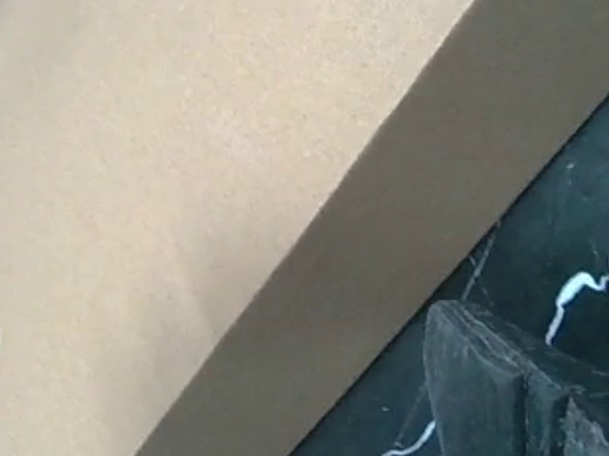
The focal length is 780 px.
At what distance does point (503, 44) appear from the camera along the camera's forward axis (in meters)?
0.15

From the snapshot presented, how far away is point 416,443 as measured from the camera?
209mm

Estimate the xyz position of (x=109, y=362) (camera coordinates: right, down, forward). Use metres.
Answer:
(-0.051, 0.035, 0.200)

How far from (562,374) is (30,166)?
184 mm

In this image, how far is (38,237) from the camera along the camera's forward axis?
230 mm

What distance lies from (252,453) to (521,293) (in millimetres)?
87

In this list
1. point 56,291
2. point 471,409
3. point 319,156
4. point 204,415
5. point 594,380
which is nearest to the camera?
point 594,380

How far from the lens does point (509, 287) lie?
19.5cm

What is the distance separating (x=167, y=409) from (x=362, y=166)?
76 millimetres

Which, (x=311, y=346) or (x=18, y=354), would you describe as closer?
(x=311, y=346)

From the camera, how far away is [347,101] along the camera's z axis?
15.3cm

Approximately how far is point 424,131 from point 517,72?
2.2 centimetres

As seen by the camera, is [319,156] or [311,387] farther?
[311,387]

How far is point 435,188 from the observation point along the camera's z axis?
17.2 centimetres

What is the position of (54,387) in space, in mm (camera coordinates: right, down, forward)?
(-72, 46, 218)

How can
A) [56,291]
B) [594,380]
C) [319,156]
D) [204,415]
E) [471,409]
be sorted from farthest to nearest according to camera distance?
1. [56,291]
2. [204,415]
3. [319,156]
4. [471,409]
5. [594,380]

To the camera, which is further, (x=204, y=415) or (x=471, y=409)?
(x=204, y=415)

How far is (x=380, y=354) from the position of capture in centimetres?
21.9

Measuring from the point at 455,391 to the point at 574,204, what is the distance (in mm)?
72

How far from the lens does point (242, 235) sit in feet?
0.56

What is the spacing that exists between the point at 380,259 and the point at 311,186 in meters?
0.03

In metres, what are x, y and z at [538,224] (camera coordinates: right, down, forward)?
(0.056, -0.001, 0.191)

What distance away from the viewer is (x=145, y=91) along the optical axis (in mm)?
199
